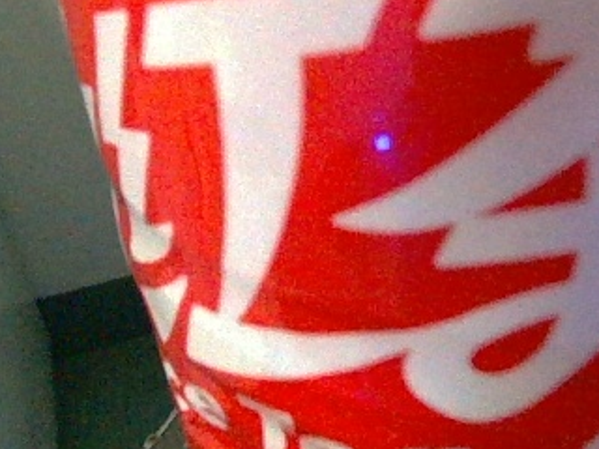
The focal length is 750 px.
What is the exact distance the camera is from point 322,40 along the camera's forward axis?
50mm

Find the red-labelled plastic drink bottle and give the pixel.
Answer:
[472,103]

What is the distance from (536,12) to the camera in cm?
4.7

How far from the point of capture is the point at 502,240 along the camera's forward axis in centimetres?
5.3

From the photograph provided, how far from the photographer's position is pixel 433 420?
6.2 cm

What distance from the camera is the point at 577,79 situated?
1.89 inches

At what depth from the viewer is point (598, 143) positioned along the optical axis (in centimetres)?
5.0

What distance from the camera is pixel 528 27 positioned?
4.7 cm
